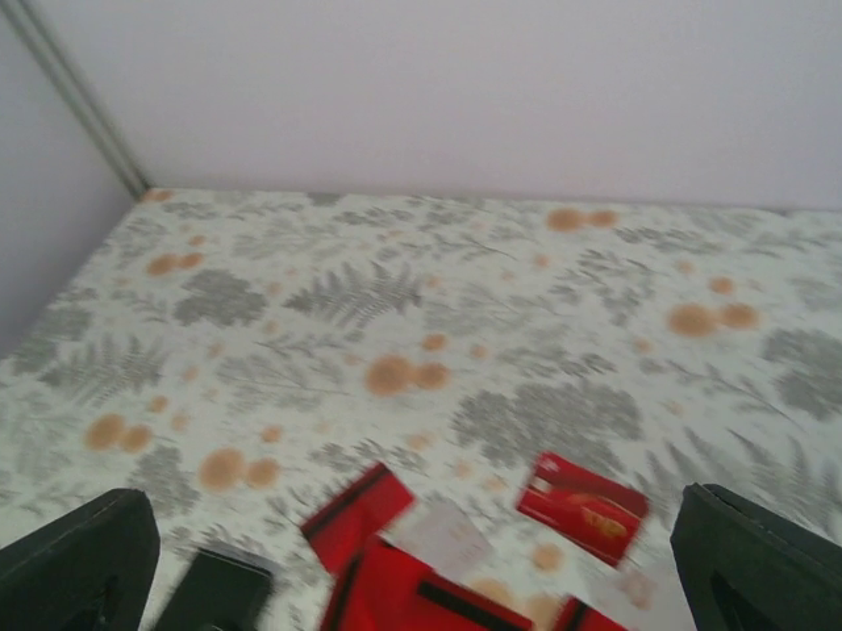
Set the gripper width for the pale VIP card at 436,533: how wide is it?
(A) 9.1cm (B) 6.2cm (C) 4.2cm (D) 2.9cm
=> B
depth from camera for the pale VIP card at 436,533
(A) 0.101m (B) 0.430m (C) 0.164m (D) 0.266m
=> B
